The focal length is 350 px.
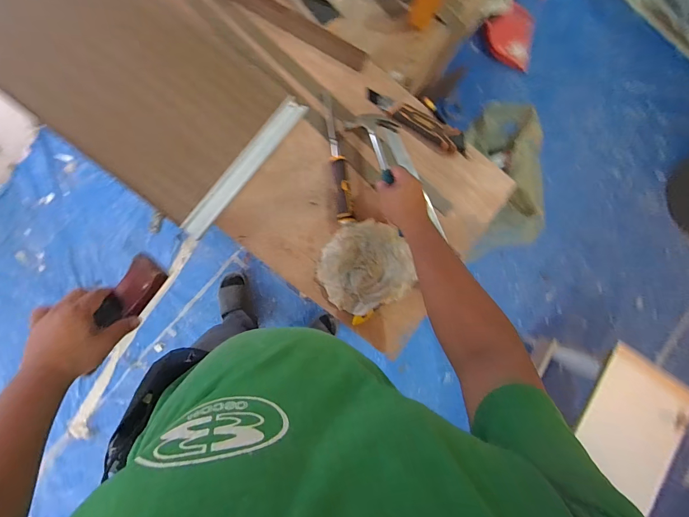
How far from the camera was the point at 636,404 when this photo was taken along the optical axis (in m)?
1.050

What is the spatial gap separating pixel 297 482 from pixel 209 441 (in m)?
0.067

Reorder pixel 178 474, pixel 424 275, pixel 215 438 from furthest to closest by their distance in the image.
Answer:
pixel 424 275 > pixel 215 438 > pixel 178 474

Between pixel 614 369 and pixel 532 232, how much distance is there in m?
0.539

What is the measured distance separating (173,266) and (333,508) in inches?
51.29

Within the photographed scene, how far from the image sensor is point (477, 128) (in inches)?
36.74

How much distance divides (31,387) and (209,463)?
30.4cm

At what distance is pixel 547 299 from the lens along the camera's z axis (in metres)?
1.510

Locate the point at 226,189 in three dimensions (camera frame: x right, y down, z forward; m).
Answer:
(-0.214, -0.126, 0.632)

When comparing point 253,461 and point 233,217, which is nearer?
point 253,461

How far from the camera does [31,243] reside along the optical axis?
4.112 feet

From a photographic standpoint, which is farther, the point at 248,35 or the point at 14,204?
the point at 14,204

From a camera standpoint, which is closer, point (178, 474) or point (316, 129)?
point (178, 474)

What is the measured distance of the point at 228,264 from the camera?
1.331 m

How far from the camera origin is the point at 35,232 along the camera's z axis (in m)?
1.264

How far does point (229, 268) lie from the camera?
133.0 centimetres

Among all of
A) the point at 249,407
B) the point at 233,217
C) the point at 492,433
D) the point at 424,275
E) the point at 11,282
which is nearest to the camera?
the point at 249,407

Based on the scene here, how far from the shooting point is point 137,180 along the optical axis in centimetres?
59.2

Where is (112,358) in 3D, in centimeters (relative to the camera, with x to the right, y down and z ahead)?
(-84.3, 36.1, 127.1)

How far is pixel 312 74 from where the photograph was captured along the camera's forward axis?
0.681 meters

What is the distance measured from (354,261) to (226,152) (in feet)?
1.006

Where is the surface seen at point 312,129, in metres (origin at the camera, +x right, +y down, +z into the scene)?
(-0.063, -0.250, 0.672)

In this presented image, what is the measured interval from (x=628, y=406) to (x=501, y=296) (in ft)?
1.794
